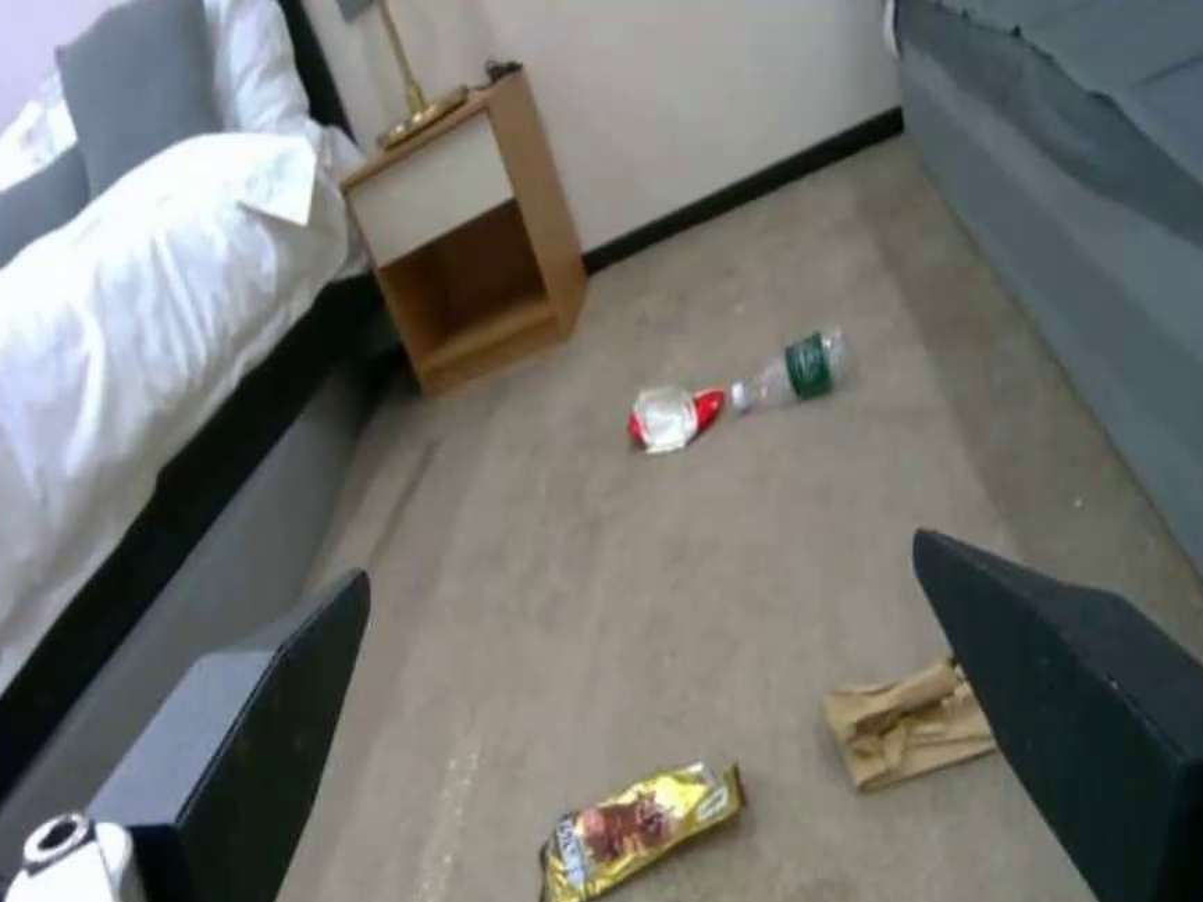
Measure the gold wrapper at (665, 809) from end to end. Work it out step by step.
True size ≈ 19.9 cm
Endpoints: (543, 876), (737, 770)
Apparent size = √((737 − 543)² + (876 − 770)²) = 221 px
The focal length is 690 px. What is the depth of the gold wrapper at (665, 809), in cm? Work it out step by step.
Depth = focal length × true size / apparent size = 690 × 19.9 / 221 = 62.1 cm
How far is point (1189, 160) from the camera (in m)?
0.449
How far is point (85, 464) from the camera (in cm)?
90.1
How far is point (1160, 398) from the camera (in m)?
0.555
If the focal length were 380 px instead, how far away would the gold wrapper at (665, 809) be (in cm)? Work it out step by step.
Depth = focal length × true size / apparent size = 380 × 19.9 / 221 = 34.2 cm
